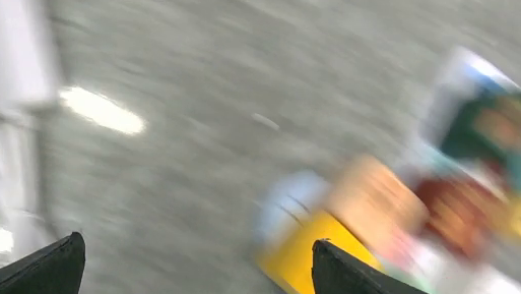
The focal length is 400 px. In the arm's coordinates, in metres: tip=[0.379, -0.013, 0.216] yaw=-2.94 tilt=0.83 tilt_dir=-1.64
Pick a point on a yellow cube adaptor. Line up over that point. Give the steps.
Yellow cube adaptor: at (287, 263)
Going straight down, the gripper lands at: (141, 199)
Offset right in the picture ≈ 0.095 m
Offset up in the picture ≈ -0.039 m
Picture right, in the arm's axes = (cos(yaw), sin(yaw)) = (cos(-2.94), sin(-2.94)) = (-0.980, -0.200)
Picture up, in the arm's axes = (-sin(yaw), cos(yaw)) = (0.200, -0.980)
Move = offset right × picture right + offset up × picture up = 0.095 × (-0.980, -0.200) + (-0.039) × (0.200, -0.980) = (-0.101, 0.019) m
New position = tip + move = (0.379, -0.013) + (-0.101, 0.019) = (0.278, 0.006) m
Length of the move = √((-0.101)² + 0.019²) = 0.103 m
Lined up already (within 0.02 m)? 0.103 ≥ 0.02, so no
